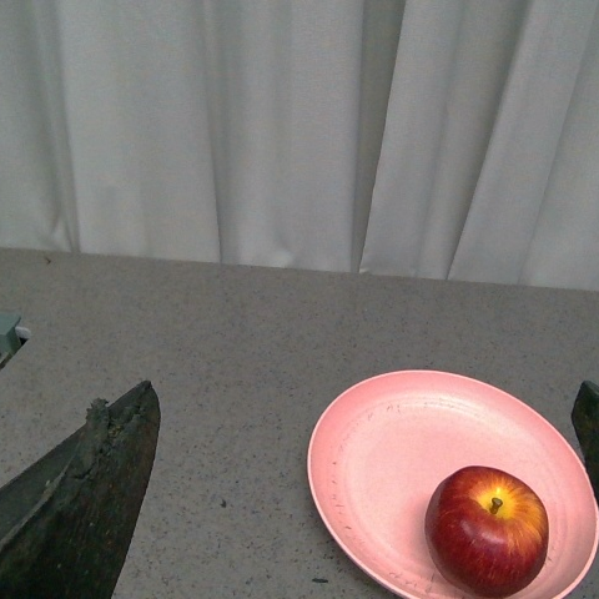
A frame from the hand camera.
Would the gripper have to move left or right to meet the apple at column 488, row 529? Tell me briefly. Right for the apple at column 488, row 529.
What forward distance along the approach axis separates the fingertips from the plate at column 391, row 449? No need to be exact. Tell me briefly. 9 inches along the approach axis.
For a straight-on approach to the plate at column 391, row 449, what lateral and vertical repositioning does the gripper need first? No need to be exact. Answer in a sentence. Translate 2 inches to the right and 10 inches down.
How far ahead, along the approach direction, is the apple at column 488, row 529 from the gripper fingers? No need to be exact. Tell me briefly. Close to 5 inches.
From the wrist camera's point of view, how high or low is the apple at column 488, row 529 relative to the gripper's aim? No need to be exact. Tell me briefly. 8 inches down.
